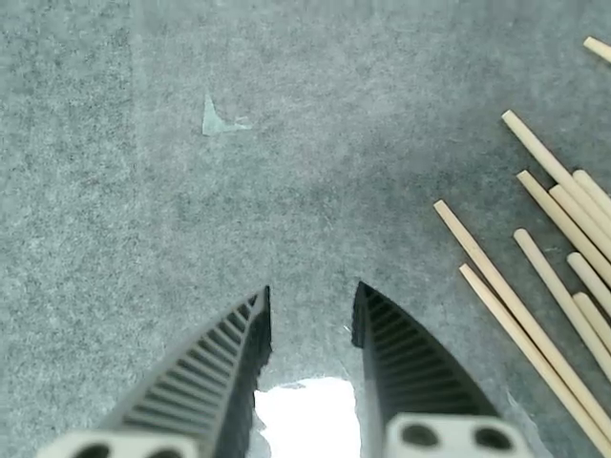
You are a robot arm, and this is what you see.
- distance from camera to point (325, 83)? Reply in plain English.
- It's roughly 21.3 centimeters from the lens.
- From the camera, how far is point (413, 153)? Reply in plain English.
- The depth is 20.4 centimeters.
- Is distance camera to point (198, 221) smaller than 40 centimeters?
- Yes
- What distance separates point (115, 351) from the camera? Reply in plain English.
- Point (115, 351) sits about 23.3 centimeters away.
